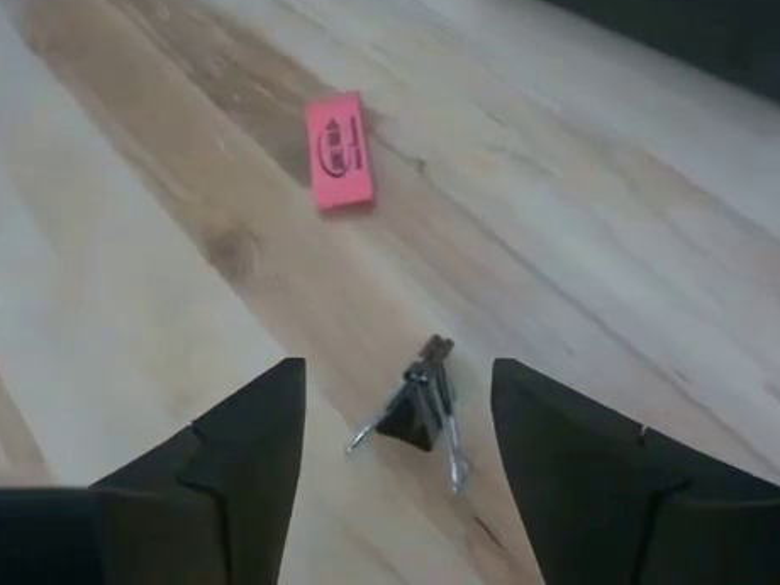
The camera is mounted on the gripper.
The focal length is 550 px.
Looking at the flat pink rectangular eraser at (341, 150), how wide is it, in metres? 0.021 metres
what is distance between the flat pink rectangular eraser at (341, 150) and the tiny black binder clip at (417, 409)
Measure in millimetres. 100 millimetres
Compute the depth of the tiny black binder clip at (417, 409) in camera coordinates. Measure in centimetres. 14.0 centimetres
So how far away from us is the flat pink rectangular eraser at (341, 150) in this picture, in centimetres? 19.7 centimetres
